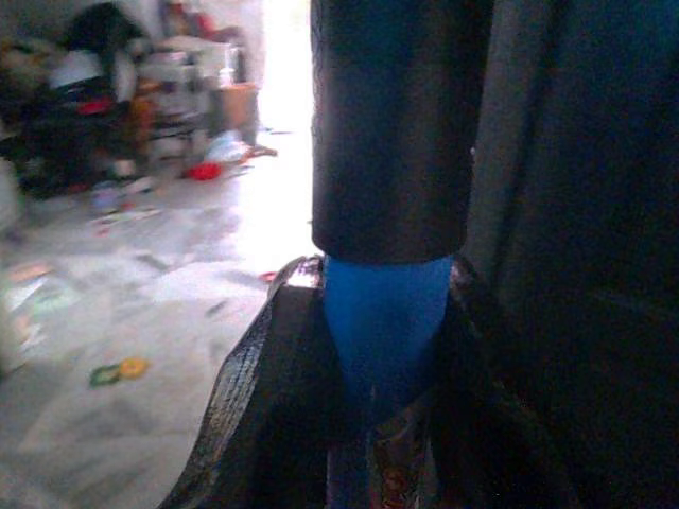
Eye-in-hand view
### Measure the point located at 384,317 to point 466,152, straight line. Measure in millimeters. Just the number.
27

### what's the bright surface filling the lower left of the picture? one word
floor

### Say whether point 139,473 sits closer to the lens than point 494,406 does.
No

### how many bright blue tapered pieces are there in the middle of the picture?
just one

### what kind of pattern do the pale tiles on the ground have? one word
marbled

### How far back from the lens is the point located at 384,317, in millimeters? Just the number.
64

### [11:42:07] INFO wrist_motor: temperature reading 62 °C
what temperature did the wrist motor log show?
the wrist motor log showed 62 °C.

